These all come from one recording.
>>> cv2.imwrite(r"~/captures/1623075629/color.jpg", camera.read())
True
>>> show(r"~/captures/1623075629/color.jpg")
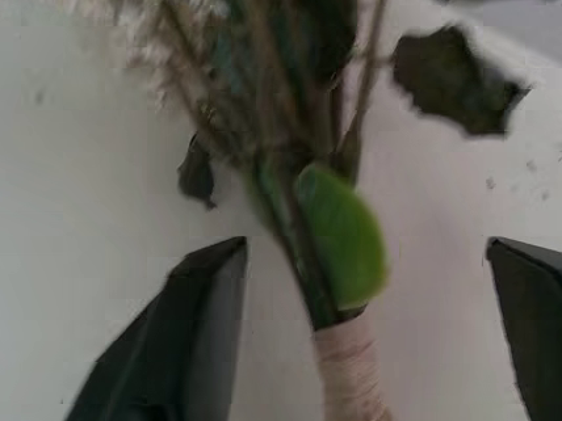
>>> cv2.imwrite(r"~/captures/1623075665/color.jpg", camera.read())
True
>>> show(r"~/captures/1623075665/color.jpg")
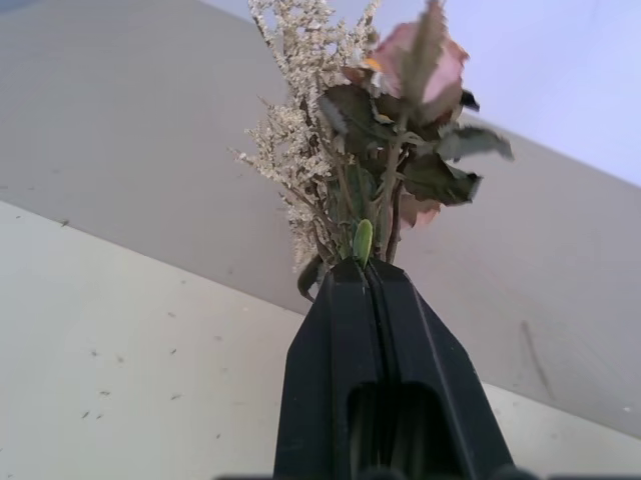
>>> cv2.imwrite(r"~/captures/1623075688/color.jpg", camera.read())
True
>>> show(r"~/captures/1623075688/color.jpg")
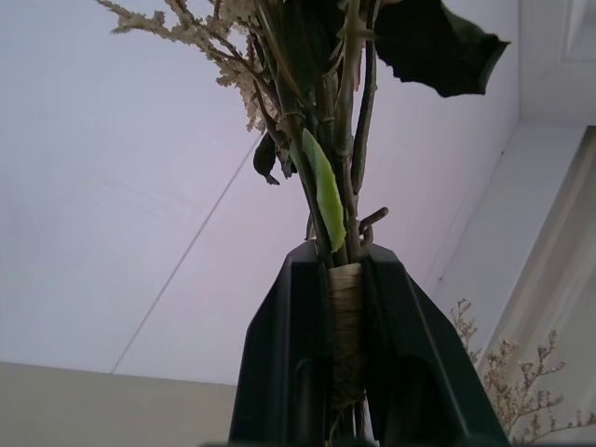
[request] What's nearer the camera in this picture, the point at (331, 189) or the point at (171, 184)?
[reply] The point at (331, 189).
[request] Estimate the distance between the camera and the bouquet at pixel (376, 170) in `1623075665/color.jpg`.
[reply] 0.117 m.
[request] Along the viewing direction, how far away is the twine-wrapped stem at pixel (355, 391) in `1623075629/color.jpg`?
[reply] 0.106 m.
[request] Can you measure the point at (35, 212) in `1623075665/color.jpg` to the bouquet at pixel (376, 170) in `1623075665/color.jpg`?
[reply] 0.244 m.
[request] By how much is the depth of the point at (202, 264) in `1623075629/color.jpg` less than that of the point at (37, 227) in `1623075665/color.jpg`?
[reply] 0.153 m.
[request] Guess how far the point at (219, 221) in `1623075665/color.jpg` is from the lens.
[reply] 0.292 m.
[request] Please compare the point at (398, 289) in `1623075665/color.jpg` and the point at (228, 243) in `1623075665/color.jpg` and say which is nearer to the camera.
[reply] The point at (398, 289) in `1623075665/color.jpg`.
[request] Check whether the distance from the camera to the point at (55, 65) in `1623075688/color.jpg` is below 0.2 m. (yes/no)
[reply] No.
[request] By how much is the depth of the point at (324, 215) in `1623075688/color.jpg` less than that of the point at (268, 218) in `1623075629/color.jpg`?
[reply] 0.036 m.
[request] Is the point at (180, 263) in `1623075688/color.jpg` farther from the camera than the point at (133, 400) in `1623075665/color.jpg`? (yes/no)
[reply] Yes.
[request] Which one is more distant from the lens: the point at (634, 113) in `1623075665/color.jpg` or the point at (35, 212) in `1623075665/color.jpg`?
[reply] The point at (634, 113) in `1623075665/color.jpg`.
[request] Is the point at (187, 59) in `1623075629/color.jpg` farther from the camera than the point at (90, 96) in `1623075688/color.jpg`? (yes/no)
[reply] No.
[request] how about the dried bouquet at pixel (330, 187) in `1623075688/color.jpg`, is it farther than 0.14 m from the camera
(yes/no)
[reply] No.
